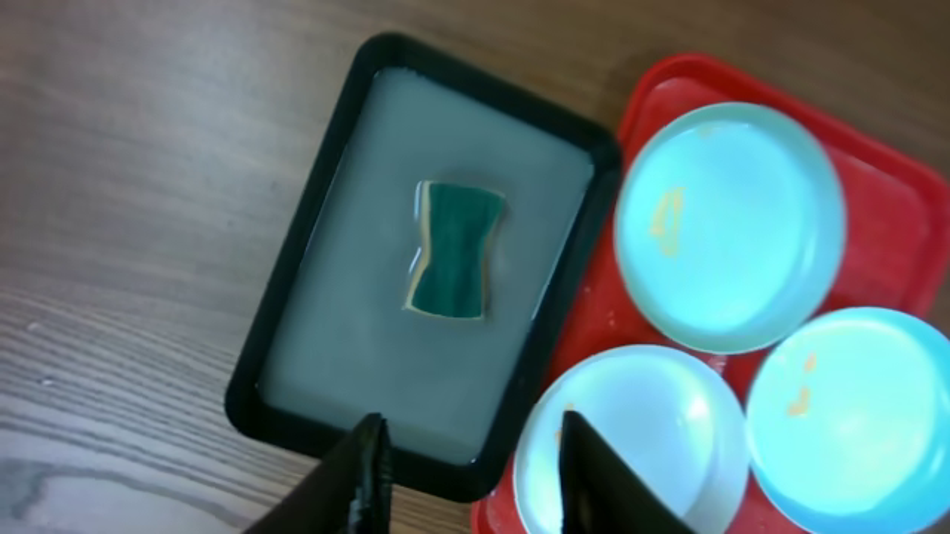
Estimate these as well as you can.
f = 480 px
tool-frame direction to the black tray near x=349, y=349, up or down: down
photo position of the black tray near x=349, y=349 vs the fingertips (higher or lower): higher
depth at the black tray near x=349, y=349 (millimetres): 339
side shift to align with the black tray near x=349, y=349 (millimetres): left: 89
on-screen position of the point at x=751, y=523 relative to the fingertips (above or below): below
